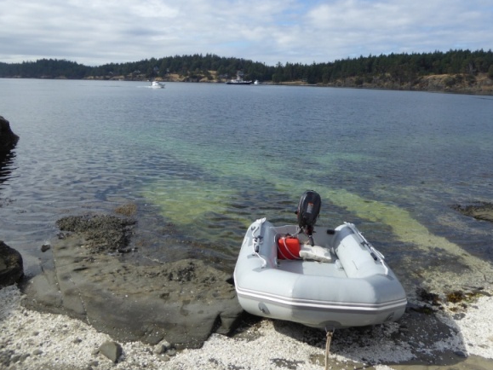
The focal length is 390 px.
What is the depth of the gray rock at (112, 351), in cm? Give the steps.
Endpoints: (101, 344), (120, 357)
Actual span ~ 29.8 cm
Apparent span = sqrt((120 - 101)**2 + (357 - 344)**2) = 23 px
Distance = focal length * actual span / apparent span = 390 * 29.8 / 23 = 505.3 cm
